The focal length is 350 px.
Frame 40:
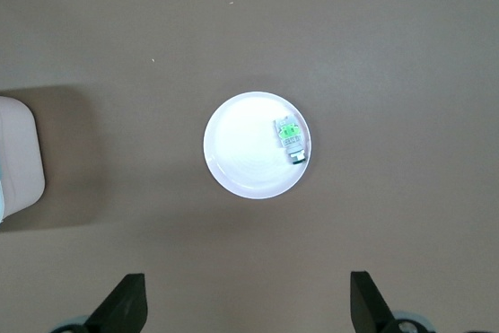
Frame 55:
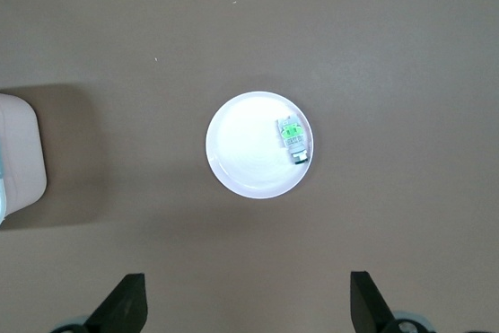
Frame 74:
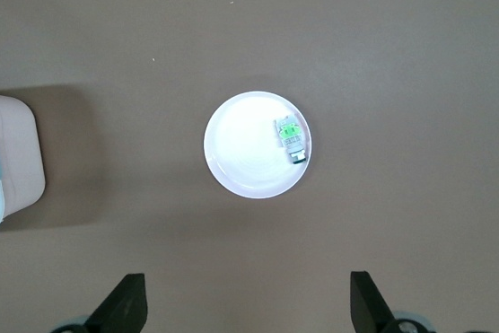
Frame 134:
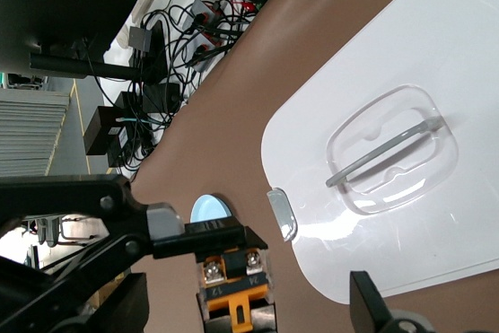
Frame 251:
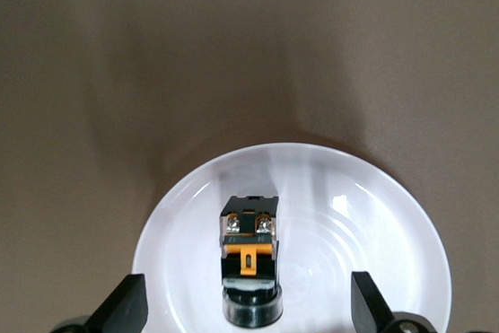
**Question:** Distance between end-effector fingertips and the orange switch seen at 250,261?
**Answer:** Around 16 mm

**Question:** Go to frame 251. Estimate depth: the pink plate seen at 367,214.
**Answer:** Around 200 mm

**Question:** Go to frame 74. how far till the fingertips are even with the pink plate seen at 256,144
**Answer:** Around 449 mm

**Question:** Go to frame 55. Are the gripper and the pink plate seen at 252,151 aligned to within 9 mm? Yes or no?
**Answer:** No

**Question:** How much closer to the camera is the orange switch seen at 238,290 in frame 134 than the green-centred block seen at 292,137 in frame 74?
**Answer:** 449 mm

